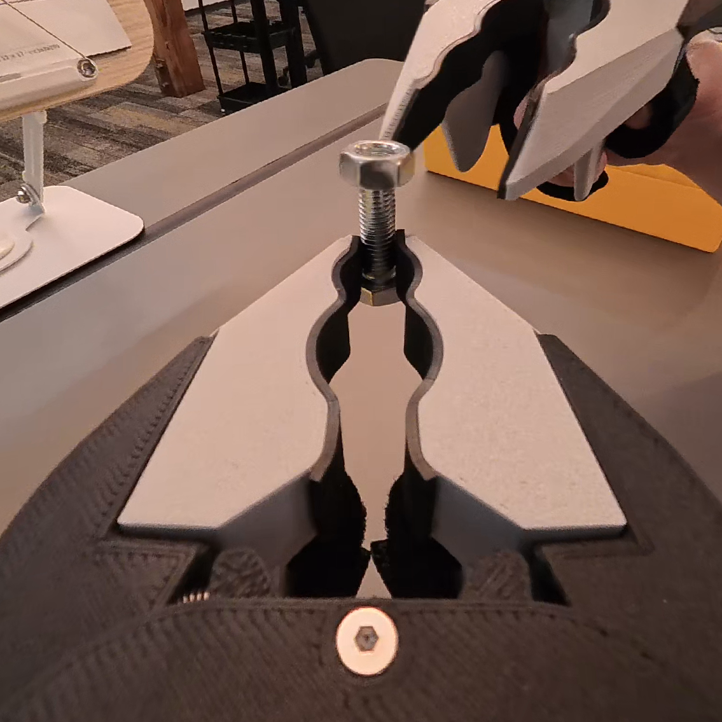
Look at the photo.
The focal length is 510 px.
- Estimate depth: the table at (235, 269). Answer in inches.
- 15.6 inches.
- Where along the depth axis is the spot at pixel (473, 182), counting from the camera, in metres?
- 0.467 metres.
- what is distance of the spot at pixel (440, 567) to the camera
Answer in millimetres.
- 233 millimetres.
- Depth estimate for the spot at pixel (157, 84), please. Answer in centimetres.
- 302.3 centimetres.
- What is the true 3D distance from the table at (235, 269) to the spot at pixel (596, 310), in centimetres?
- 26.6 centimetres.
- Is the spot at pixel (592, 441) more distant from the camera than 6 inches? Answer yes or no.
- No.
